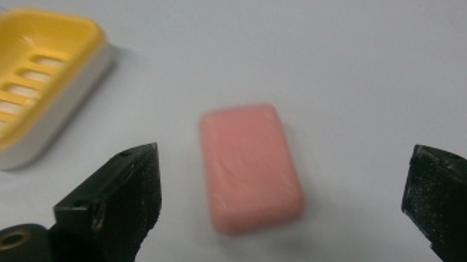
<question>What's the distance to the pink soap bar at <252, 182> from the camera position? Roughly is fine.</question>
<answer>17 cm</answer>
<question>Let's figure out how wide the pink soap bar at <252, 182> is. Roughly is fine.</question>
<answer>5 cm</answer>
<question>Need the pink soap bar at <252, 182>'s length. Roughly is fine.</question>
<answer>8 cm</answer>
